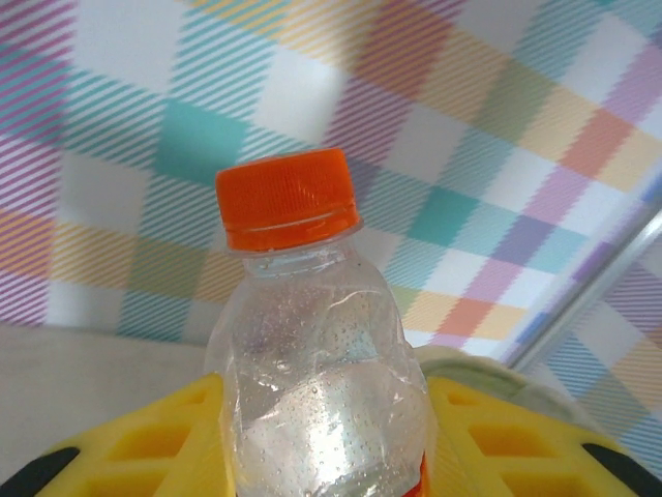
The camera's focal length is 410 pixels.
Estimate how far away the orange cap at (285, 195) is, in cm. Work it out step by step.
Actual size ≈ 2.0 cm
Opposite edges: (277, 156), (297, 245)
Apparent size = √((297 - 277)² + (245 - 156)²) = 91 px
Distance = focal length · actual size / apparent size = 410 · 2.0 / 91 = 9.0 cm
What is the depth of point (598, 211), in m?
0.674
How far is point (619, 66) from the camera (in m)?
0.521
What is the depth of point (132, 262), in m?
0.512
